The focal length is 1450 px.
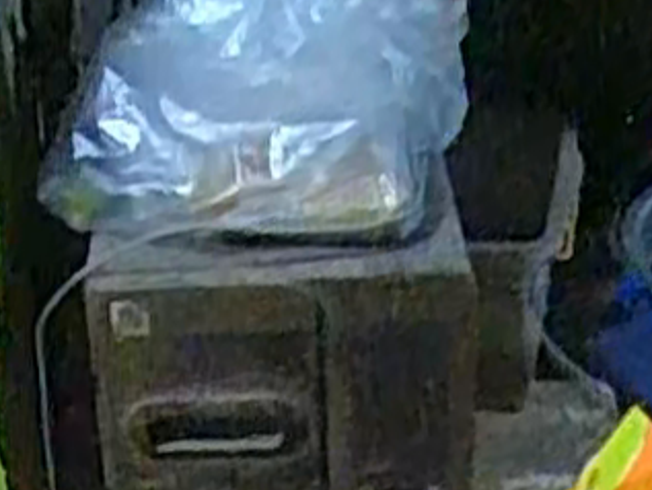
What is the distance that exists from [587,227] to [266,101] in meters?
0.797

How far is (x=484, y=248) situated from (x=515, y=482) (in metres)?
0.362

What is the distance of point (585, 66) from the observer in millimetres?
1392

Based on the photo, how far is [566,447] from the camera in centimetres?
171.2

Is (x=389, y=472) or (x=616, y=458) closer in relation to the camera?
(x=616, y=458)

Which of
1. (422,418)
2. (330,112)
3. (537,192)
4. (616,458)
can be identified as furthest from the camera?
(537,192)

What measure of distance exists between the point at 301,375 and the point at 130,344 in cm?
10.7

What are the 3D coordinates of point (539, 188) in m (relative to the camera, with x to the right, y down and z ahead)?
(0.206, -0.054, 1.422)

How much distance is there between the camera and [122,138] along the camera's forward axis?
0.888 metres

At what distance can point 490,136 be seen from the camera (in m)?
1.302

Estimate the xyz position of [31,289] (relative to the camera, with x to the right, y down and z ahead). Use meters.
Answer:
(-0.194, 0.029, 0.946)

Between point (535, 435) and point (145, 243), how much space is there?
91.4cm

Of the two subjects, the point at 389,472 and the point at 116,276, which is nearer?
the point at 116,276

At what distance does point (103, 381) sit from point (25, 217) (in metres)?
0.119

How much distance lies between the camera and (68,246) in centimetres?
93.1

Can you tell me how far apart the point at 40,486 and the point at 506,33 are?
53.7 cm

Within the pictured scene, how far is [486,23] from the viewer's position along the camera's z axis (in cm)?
119.0

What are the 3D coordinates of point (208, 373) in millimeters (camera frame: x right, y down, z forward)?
(-72, 79, 891)

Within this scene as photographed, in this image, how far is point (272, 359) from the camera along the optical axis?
88.5 cm

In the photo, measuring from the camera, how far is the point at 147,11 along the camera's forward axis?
0.906 metres

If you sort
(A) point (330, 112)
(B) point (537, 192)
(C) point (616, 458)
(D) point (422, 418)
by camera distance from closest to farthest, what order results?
(C) point (616, 458) → (A) point (330, 112) → (D) point (422, 418) → (B) point (537, 192)

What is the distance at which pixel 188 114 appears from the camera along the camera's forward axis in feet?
2.847

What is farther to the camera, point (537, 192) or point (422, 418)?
point (537, 192)
